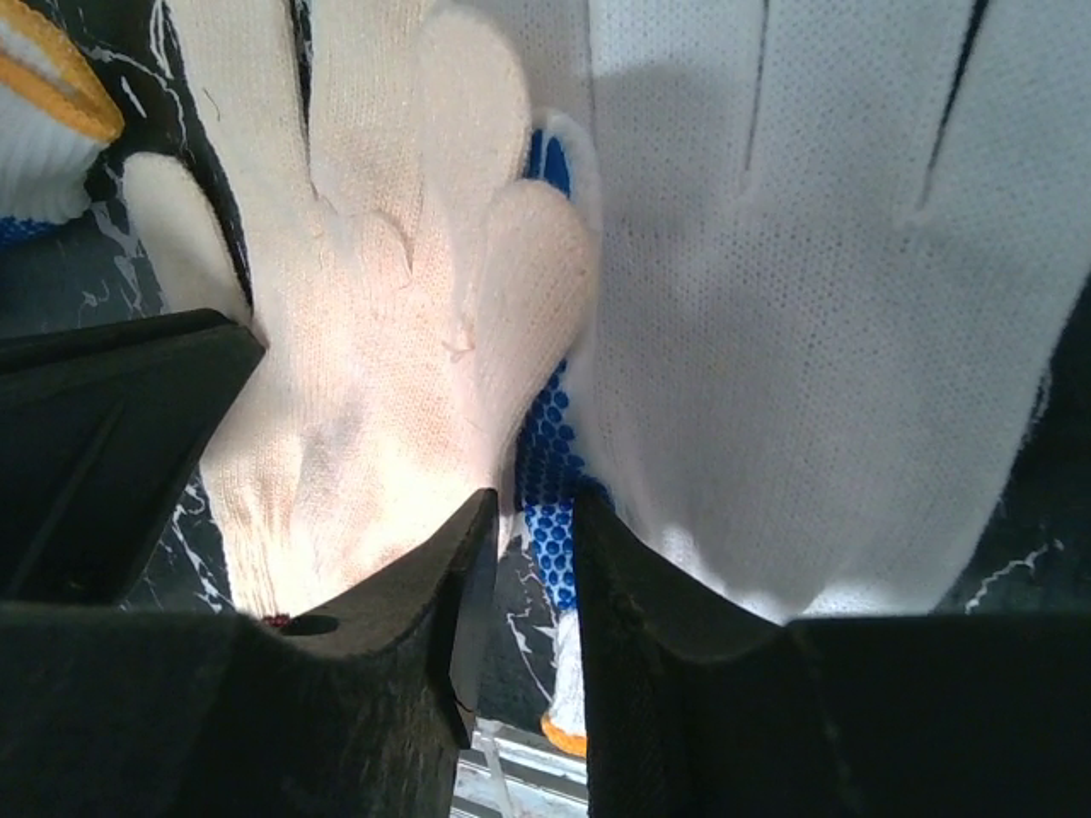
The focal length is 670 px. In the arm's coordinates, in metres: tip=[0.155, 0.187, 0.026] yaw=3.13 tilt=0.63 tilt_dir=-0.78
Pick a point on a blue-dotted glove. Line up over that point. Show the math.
Blue-dotted glove: pixel (554, 462)
Where the gripper would land: (542, 497)
Error right in the image ≈ 0.003 m
Error up in the image ≈ 0.009 m
Image right, in the arm's axes = (cos(yaw), sin(yaw)) = (cos(3.13), sin(3.13)) = (-1.000, 0.012)
Image up, in the arm's axes = (-sin(yaw), cos(yaw)) = (-0.012, -1.000)
Move = error right × image right + error up × image up = 0.003 × (-1.000, 0.012) + 0.009 × (-0.012, -1.000) = (-0.003, -0.009) m
New position = tip + move = (0.155, 0.187) + (-0.003, -0.009) = (0.152, 0.178) m
Length of the move = √((-0.003)² + (-0.009)²) = 0.009 m
Lined up already (within 0.02 m)? 0.009 < 0.02, so yes
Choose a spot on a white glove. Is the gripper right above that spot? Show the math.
White glove: pixel (819, 256)
Where the gripper would land: (542, 497)
Error right in the image ≈ 0.049 m
Error up in the image ≈ 0.058 m
Image right, in the arm's axes = (cos(yaw), sin(yaw)) = (cos(3.13), sin(3.13)) = (-1.000, 0.012)
Image up, in the arm's axes = (-sin(yaw), cos(yaw)) = (-0.012, -1.000)
Move = error right × image right + error up × image up = 0.049 × (-1.000, 0.012) + 0.058 × (-0.012, -1.000) = (-0.050, -0.057) m
New position = tip + move = (0.155, 0.187) + (-0.050, -0.057) = (0.105, 0.130) m
Length of the move = √((-0.050)² + (-0.057)²) = 0.076 m
Lined up (within 0.02 m)? 0.076 ≥ 0.02, so no
